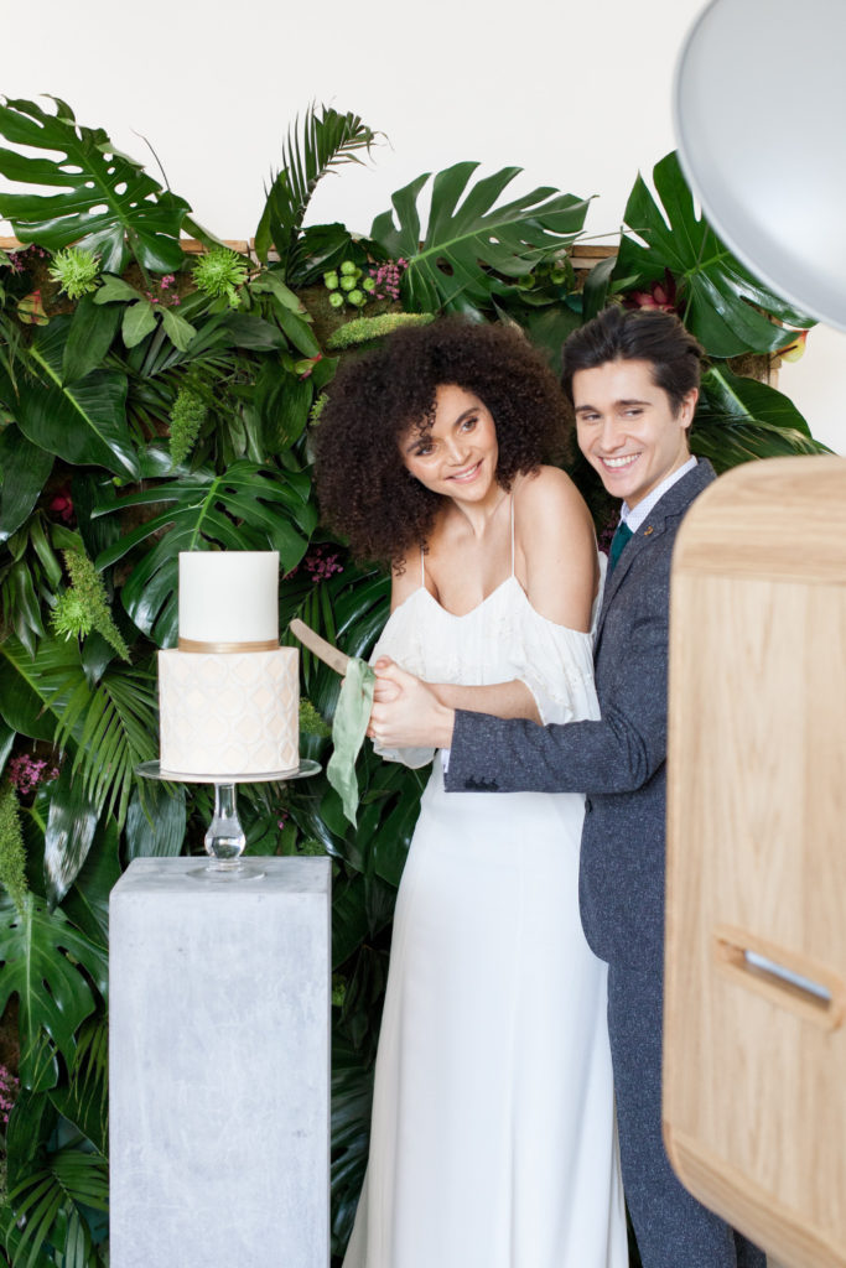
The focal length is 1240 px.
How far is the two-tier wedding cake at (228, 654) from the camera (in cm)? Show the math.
Opposite edges: (228, 552), (228, 784)
Actual span ≈ 27.9 cm
Span in the image = 784 - 552 = 232 px
Depth = focal length * actual span / span in the image = 1240 * 27.9 / 232 = 149.1 cm
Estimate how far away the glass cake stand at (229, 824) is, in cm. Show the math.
Opposite edges: (138, 770), (320, 769)
Actual span ≈ 23.0 cm
Span in the image = sqrt((320 - 138)^2 + (770 - 769)^2) = 182 px
Depth = focal length * actual span / span in the image = 1240 * 23.0 / 182 = 156.7 cm
